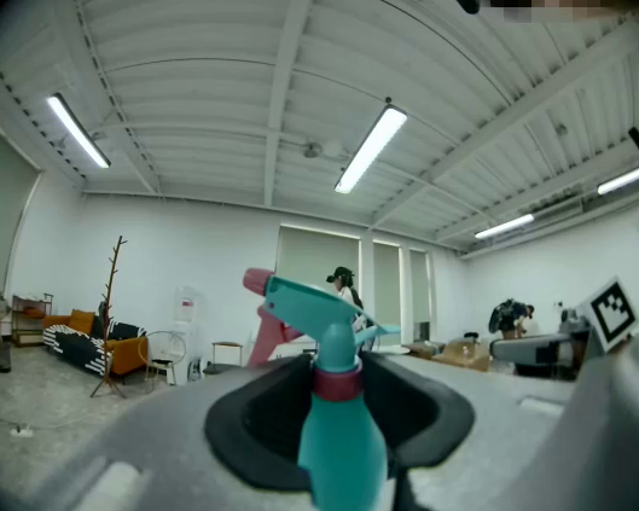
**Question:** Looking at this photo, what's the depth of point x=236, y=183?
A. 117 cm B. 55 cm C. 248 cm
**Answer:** C.

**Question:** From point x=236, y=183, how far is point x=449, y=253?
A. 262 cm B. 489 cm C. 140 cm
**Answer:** B.

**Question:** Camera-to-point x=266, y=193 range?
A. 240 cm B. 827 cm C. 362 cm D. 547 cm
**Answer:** A.

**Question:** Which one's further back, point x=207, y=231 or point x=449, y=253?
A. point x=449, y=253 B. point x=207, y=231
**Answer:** A.

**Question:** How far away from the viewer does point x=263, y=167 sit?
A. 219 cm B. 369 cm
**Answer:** A.

